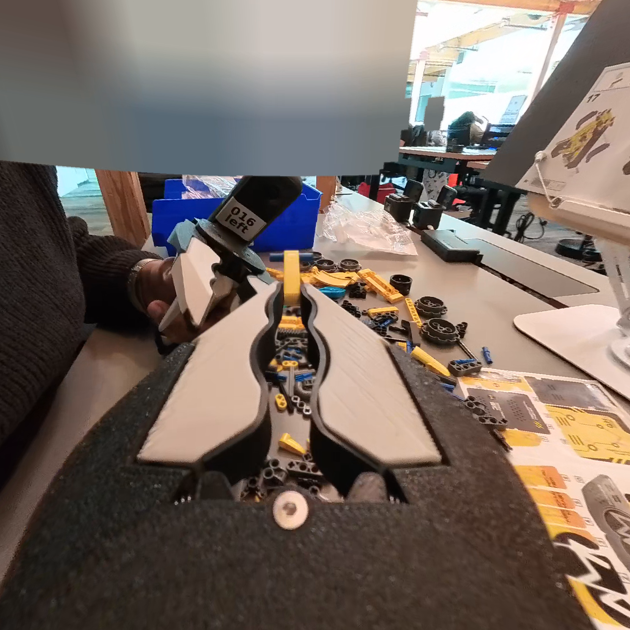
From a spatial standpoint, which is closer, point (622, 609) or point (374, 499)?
point (374, 499)

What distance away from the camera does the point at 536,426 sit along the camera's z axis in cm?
25.4

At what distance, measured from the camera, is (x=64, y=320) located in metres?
0.230

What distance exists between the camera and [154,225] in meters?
0.477

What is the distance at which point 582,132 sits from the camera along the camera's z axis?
333 mm

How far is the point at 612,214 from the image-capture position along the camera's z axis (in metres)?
0.270

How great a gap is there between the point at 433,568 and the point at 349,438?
0.026 m

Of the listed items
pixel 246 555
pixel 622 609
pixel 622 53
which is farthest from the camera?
pixel 622 53

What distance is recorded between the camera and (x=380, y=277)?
1.480ft

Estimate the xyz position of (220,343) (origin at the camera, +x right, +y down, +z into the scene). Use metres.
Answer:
(-0.030, 0.009, 0.094)

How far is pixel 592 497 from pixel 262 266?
0.288 m

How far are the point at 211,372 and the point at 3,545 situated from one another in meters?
0.199

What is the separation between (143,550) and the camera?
4.5cm

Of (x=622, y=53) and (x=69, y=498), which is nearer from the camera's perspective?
(x=69, y=498)

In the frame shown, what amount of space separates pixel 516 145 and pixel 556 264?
26.0cm

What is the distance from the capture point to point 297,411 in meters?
0.253

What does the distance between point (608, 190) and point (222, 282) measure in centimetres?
34.9

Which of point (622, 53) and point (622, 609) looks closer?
point (622, 609)

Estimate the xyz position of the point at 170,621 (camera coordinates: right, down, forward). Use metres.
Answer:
(-0.019, 0.041, 0.039)

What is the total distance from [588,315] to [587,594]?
0.344 meters

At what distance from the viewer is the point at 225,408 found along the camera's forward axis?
0.073 metres

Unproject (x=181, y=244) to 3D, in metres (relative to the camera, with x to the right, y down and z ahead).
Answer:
(-0.090, -0.047, 0.198)

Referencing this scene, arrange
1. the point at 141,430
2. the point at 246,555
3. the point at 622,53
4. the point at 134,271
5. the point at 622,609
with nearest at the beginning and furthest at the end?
the point at 246,555
the point at 141,430
the point at 622,609
the point at 134,271
the point at 622,53
